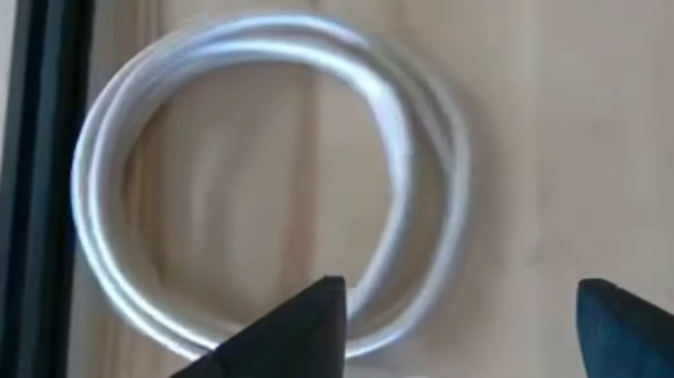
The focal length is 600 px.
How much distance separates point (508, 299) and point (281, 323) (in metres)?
0.16

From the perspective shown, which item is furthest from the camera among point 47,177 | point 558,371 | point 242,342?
point 47,177

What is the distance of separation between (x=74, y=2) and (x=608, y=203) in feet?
0.75

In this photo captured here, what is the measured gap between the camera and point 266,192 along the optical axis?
243mm

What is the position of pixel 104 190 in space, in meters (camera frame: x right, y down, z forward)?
(-0.083, 0.001, 0.231)

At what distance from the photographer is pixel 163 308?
219mm

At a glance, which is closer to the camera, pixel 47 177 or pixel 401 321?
pixel 401 321

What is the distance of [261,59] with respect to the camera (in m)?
0.25

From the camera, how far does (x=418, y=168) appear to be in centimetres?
22.6

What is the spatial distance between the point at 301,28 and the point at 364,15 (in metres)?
0.03

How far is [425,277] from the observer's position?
0.22m

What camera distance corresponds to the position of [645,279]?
8.46 inches

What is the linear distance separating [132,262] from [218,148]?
0.06 m

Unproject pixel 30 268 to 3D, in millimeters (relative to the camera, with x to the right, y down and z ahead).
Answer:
(-113, 30, 239)

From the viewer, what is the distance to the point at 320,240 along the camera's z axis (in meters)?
0.24

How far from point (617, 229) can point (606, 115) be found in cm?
4.6

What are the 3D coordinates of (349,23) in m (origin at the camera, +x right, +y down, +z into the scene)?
(0.006, -0.065, 0.240)

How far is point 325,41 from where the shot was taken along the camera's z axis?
23.9cm

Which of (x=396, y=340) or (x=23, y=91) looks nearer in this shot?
(x=396, y=340)

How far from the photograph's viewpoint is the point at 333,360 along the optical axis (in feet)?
0.30

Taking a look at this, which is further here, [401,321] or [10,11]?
[10,11]

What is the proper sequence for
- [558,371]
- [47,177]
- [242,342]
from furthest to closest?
[47,177]
[558,371]
[242,342]

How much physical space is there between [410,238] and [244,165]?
74 mm
